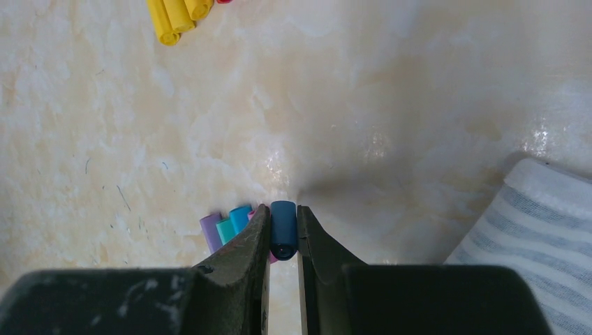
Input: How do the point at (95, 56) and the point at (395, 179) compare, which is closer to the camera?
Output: The point at (395, 179).
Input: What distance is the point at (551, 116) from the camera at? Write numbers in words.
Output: Four inches.
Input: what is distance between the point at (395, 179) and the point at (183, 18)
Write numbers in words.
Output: Six inches.
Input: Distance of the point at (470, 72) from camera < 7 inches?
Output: Yes.
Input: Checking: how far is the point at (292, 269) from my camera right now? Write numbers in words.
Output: Seven inches.
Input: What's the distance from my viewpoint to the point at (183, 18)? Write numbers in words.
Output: Seven inches.
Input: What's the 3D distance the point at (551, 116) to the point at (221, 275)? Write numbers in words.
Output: Five inches.
